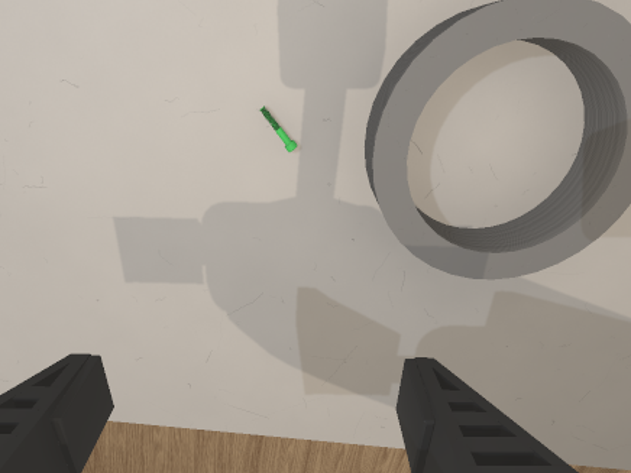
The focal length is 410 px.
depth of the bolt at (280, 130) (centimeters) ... 15.9
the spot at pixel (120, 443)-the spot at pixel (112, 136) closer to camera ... spot at pixel (112, 136)
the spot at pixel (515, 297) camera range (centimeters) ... 19.8
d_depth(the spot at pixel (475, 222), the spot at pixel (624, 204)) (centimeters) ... 2.8
